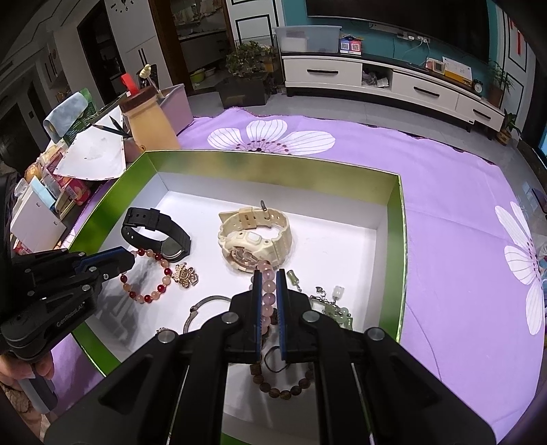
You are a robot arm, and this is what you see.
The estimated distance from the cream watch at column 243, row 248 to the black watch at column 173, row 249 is 9.4 centimeters.
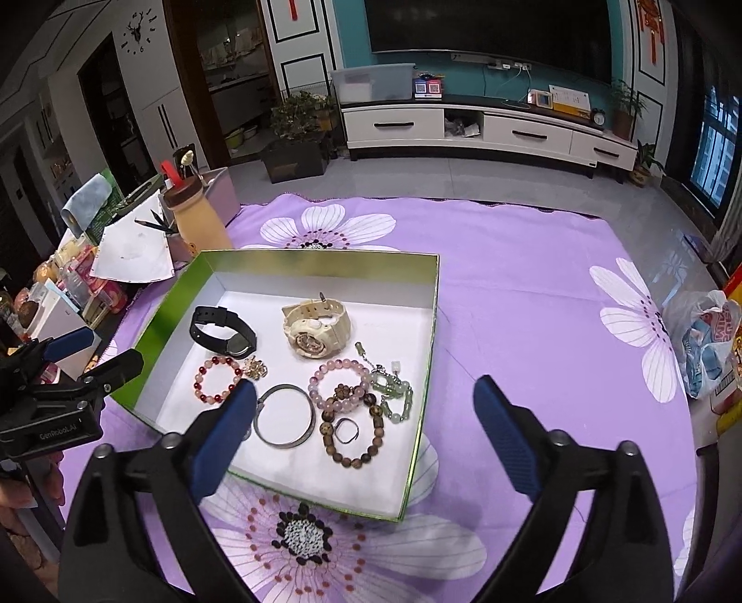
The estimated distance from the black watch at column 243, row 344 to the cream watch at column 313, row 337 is 9.1 centimeters.
